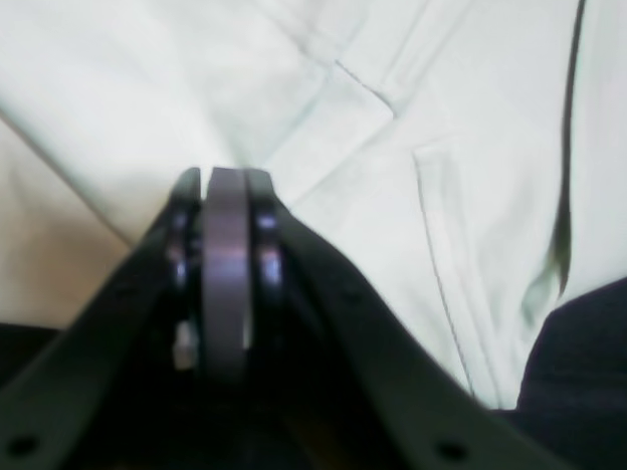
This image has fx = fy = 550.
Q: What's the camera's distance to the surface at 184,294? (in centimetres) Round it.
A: 9 cm
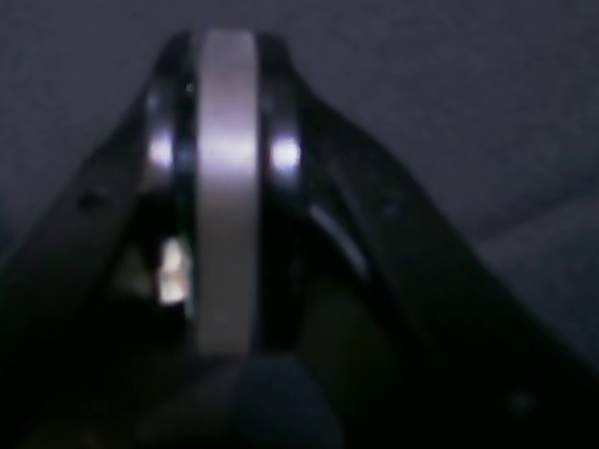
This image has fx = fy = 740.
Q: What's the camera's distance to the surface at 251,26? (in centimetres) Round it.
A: 20 cm
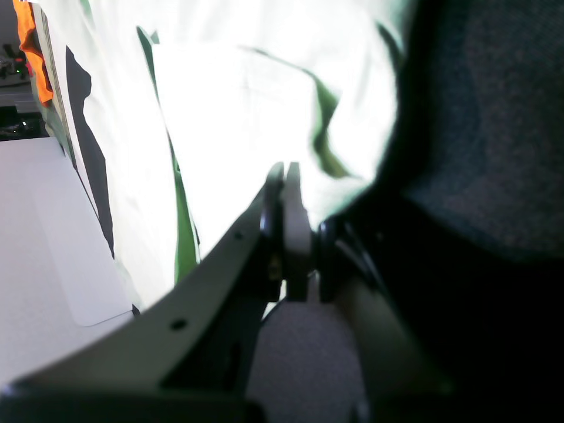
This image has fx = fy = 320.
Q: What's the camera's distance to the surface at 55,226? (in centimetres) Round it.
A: 80 cm
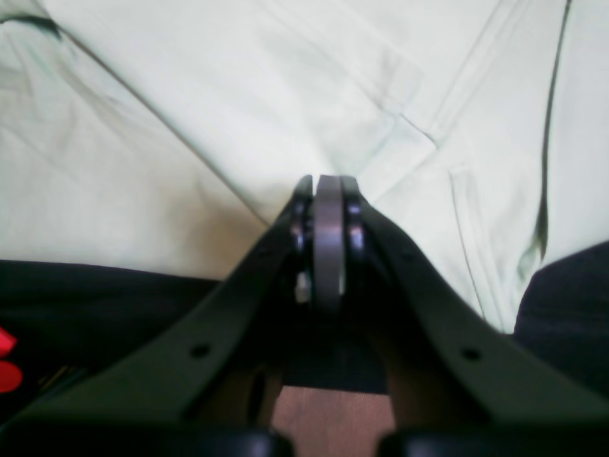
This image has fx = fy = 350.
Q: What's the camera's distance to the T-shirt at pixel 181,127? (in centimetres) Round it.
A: 17 cm
